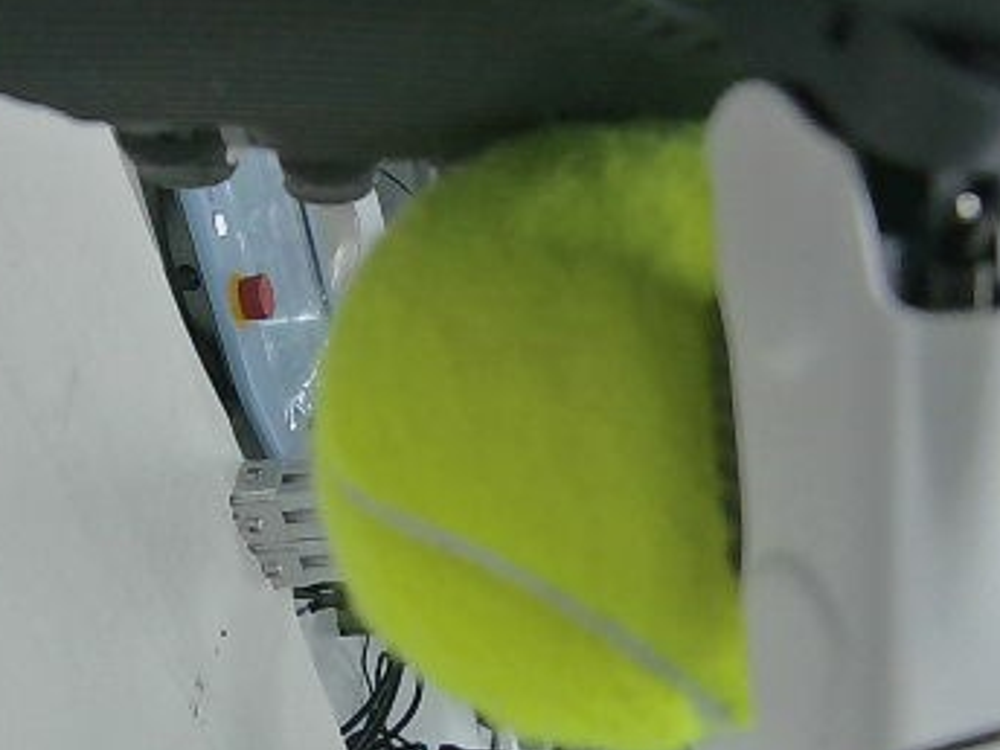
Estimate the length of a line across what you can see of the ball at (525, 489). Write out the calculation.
Physical span ≈ 5.1 cm
Endpoints: (504, 146), (541, 744)
Apparent span = √((541 - 504)² + (744 - 146)²) = 599 px
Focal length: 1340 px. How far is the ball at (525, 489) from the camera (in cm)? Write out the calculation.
Depth = focal length × physical span / apparent span = 1340 × 5.1 / 599 = 11.4 cm
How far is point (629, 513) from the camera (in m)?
0.103
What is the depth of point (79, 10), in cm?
9.0
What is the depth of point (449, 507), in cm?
10.9
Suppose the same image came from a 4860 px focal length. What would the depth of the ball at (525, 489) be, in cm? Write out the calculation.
Depth = focal length × physical span / apparent span = 4860 × 5.1 / 599 = 41.4 cm
